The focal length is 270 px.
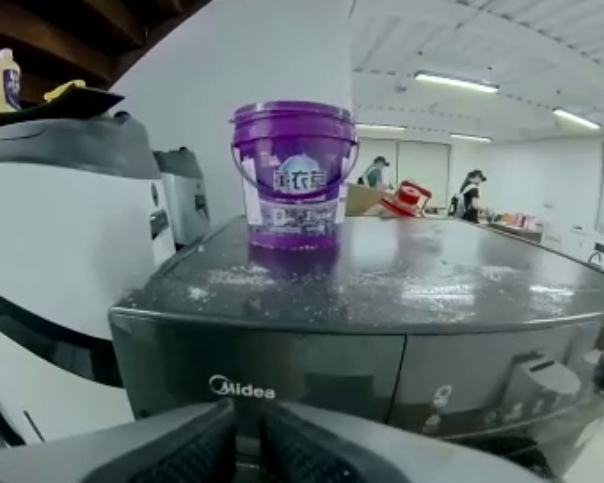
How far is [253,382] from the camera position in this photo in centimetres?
15.7

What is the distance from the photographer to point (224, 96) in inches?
56.71

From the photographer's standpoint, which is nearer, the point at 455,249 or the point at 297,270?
the point at 297,270

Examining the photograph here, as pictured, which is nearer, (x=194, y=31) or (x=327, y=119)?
(x=327, y=119)

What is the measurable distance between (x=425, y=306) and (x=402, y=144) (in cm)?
654.8

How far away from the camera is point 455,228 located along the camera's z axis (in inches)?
21.57

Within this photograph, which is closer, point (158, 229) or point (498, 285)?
point (498, 285)

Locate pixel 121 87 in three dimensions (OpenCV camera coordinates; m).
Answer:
(-1.029, -0.971, 1.301)

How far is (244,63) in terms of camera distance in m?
1.43

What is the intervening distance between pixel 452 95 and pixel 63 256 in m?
5.41

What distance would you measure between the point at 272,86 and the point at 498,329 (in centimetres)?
166.4

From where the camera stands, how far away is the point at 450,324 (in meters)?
0.16

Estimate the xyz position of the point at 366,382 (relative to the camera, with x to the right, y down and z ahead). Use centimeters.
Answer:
(4.4, 8.9, 15.9)

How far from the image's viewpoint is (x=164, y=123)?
4.574 ft

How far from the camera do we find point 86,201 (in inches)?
12.56

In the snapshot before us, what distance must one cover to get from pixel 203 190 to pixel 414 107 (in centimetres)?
510.7

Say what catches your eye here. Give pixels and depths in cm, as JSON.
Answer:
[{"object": "purple bucket", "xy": [294, 176], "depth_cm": 31.7}, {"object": "dark grey washing machine", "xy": [389, 309], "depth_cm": 17.7}]

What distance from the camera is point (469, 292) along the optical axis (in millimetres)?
211
